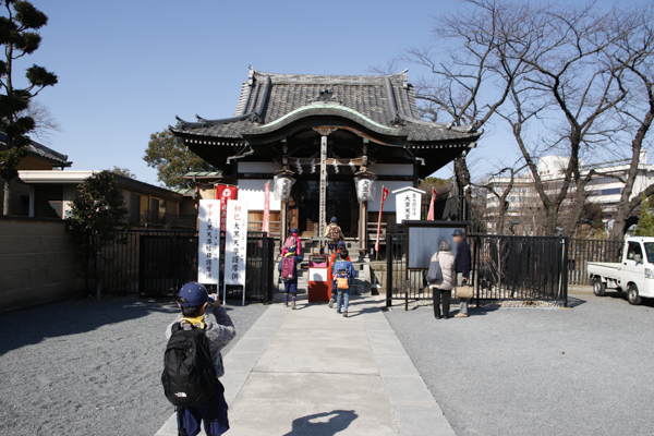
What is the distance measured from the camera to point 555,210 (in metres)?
17.8

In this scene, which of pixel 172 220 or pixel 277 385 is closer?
pixel 277 385

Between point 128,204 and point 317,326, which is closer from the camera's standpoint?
point 317,326

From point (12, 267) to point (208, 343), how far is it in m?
7.97

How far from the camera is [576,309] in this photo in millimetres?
10430

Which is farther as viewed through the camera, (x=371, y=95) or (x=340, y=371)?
(x=371, y=95)

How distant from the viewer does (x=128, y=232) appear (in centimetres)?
1084

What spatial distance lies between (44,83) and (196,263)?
864cm

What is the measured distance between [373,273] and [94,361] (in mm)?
8623

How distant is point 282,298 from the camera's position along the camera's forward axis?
11367 millimetres

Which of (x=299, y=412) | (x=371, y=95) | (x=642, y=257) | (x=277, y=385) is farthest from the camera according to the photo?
(x=371, y=95)

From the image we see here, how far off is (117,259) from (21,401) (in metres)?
8.56

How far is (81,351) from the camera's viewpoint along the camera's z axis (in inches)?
233

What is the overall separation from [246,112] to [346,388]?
49.3 ft

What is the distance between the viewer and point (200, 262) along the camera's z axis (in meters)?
9.79

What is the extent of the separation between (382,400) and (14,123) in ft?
47.5

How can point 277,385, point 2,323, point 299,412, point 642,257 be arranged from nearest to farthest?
point 299,412
point 277,385
point 2,323
point 642,257

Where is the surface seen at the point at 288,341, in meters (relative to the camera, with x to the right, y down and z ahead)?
(-0.60, 1.92, 6.78)

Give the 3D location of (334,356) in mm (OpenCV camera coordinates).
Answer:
(96, 1889, 5938)

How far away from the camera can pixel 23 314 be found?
832 centimetres

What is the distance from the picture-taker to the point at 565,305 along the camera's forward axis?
34.3 ft

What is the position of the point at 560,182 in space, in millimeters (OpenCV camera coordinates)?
(22696, -3439, 42406)

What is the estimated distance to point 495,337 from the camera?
731 cm
